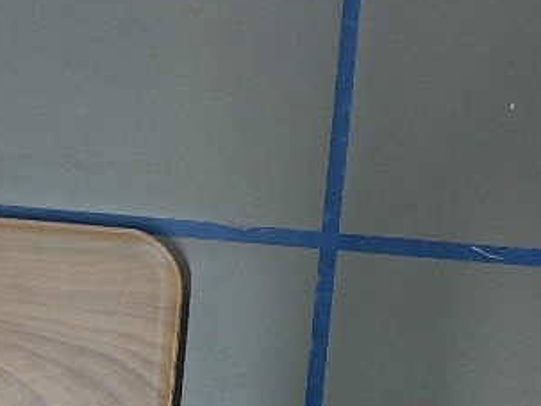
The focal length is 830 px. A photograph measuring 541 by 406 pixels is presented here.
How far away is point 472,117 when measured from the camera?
486 millimetres

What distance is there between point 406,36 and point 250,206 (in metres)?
0.130

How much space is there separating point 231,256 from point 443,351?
0.136m

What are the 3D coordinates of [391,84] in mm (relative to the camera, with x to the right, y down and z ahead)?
(69, -66, 486)

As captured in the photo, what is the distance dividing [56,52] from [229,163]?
11.7 cm

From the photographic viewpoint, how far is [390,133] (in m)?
0.485

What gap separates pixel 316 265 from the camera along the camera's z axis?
48.0cm

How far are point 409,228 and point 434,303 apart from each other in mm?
46

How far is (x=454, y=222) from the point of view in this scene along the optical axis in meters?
0.484

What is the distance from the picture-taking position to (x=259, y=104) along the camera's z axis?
19.00 inches

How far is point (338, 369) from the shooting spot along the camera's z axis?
1.568 ft

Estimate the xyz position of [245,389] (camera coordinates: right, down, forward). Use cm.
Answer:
(-1.4, 10.8, 47.5)

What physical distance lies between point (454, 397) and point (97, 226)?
230mm

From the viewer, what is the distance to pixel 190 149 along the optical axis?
480 mm

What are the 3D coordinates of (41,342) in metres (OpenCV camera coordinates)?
(-0.133, 0.080, 0.471)

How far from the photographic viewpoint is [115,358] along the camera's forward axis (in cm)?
47.1

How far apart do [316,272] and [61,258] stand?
148 millimetres

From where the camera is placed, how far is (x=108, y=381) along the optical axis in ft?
1.545
